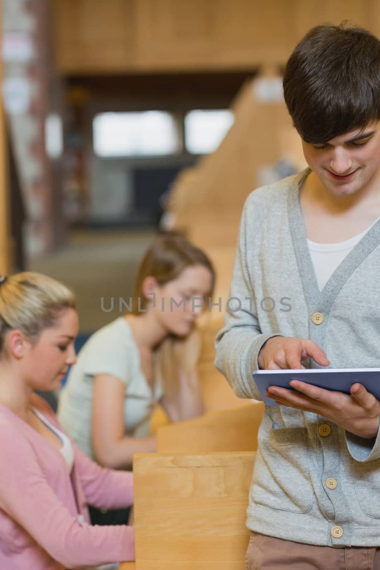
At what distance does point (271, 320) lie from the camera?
125cm

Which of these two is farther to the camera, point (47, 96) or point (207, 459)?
point (47, 96)

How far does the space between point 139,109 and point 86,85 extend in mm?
3567

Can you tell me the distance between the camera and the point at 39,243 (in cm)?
945

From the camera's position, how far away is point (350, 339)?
1.16 m

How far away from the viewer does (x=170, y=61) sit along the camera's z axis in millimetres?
9826

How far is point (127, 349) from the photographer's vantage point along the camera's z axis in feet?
7.03

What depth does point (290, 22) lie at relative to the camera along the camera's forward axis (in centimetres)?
965

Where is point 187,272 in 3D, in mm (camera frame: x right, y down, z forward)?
(-7, -34, 2177)

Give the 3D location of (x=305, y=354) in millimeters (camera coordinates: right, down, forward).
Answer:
(163, 99, 1084)

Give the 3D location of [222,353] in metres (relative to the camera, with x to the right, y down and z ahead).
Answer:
(0.05, 0.11, 1.27)

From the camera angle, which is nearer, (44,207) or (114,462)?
(114,462)

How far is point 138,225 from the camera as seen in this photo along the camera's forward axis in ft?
47.8

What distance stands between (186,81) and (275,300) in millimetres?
11041

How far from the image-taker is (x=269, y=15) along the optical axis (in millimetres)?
9619

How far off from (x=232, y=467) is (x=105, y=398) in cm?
71

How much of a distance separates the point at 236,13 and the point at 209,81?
2.44m

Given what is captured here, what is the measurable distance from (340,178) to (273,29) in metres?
9.09

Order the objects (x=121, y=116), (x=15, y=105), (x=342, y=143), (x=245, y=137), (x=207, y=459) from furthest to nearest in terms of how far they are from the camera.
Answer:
(x=121, y=116) > (x=15, y=105) > (x=245, y=137) > (x=207, y=459) > (x=342, y=143)

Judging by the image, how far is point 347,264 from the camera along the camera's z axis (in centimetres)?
116

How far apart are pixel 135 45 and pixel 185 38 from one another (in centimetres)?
64

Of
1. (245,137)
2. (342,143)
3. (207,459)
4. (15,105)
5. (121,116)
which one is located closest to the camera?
(342,143)

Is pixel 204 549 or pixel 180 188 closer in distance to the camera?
pixel 204 549
